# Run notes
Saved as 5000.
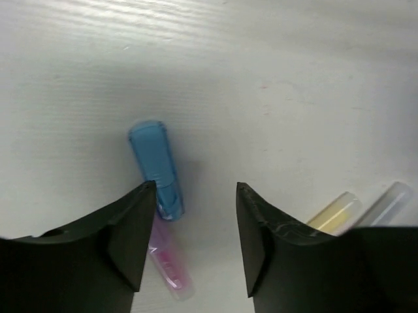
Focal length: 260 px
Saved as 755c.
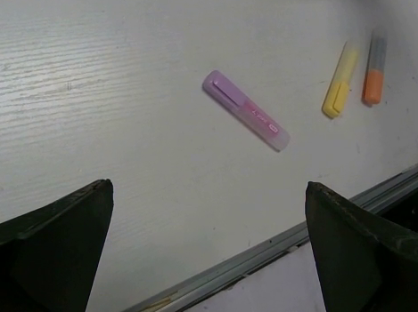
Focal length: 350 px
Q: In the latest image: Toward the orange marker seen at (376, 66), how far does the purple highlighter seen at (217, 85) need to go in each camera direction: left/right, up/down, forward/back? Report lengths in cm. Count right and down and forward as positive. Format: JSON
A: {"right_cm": 21.8, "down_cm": -4.9, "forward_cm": 12.9}
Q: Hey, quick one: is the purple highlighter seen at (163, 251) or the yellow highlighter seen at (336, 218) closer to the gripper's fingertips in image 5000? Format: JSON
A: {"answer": "purple highlighter"}
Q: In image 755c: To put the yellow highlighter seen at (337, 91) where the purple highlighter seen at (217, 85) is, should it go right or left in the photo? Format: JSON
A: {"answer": "left"}
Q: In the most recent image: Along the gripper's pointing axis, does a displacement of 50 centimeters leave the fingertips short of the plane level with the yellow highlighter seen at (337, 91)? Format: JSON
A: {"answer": false}
